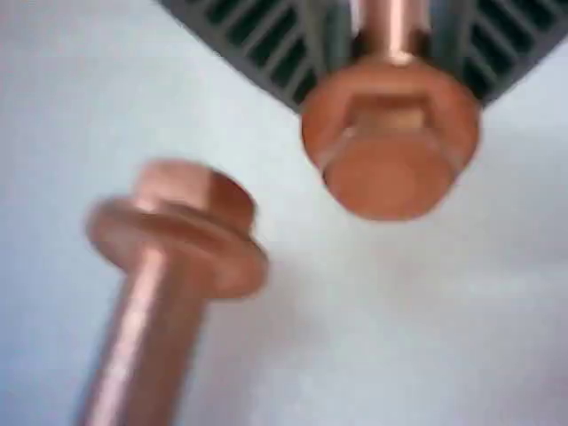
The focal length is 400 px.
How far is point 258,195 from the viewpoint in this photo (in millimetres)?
152

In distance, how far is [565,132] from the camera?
13.6 cm

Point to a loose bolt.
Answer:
[177, 240]

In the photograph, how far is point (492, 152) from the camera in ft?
0.46
